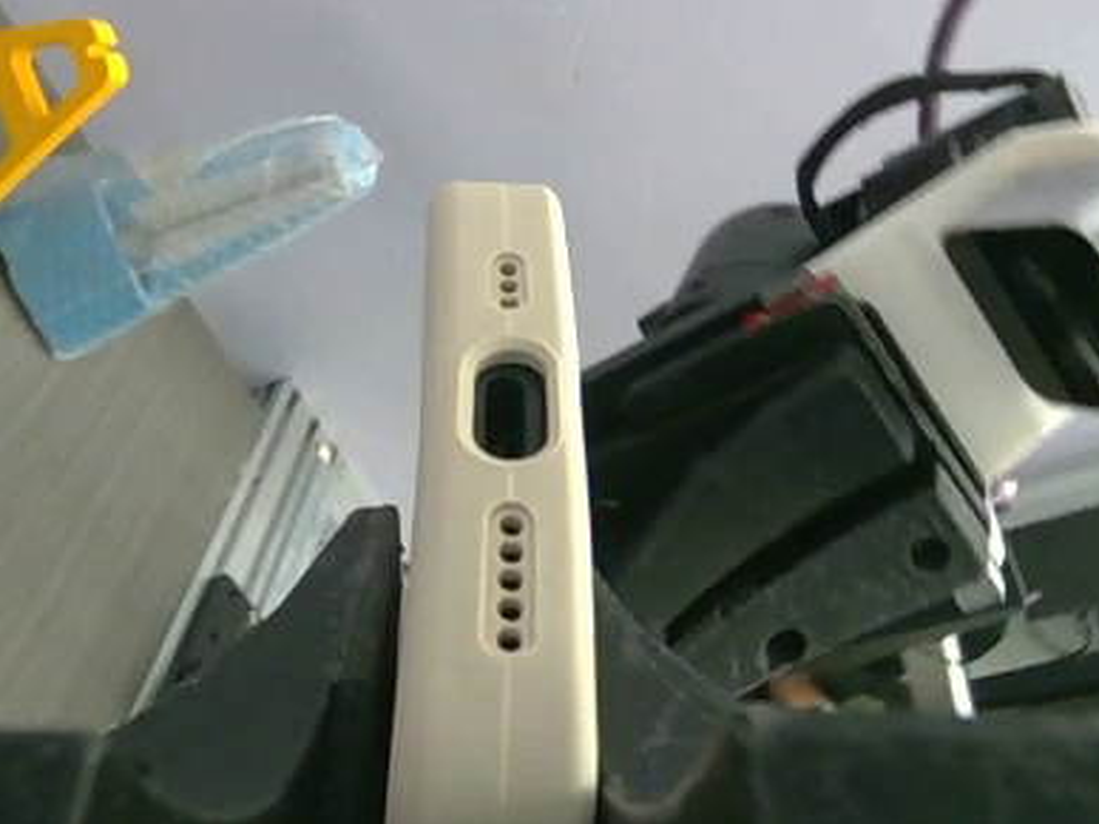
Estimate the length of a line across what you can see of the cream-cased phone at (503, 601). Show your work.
Real size ≈ 1.3 cm
Edge pixels: (404, 594), (591, 608)
Size in pixels = √((591 - 404)² + (608 - 594)²) = 188 px
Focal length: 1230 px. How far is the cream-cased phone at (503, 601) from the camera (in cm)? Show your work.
Depth = focal length · real size / size in pixels = 1230 · 1.3 / 188 = 8.5 cm
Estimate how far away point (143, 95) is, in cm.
85.1
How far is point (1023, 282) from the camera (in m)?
0.222
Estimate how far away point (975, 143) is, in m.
0.282
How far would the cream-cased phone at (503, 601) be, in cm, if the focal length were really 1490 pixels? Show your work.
Depth = focal length · real size / size in pixels = 1490 · 1.3 / 188 = 10.3 cm
